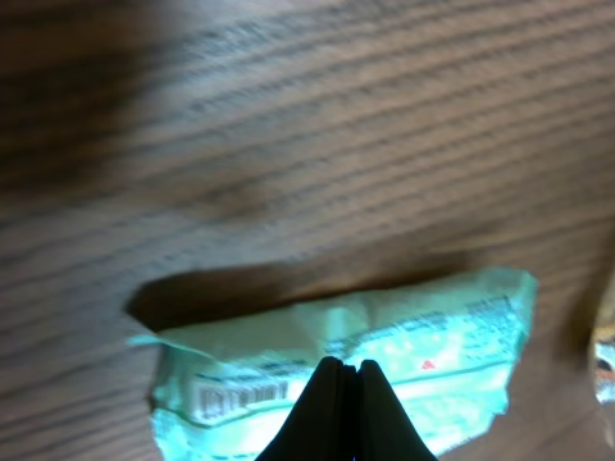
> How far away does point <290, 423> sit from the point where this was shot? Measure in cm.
Maybe 6.5 centimetres.
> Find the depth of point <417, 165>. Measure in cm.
The camera is 12.6 centimetres from point <417, 165>.
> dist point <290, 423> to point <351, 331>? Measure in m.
Approximately 0.059 metres.
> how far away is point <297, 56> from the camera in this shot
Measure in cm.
Around 9.9 centimetres.
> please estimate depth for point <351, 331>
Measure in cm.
I'd estimate 12.2 centimetres.
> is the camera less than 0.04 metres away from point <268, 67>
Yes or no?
No.
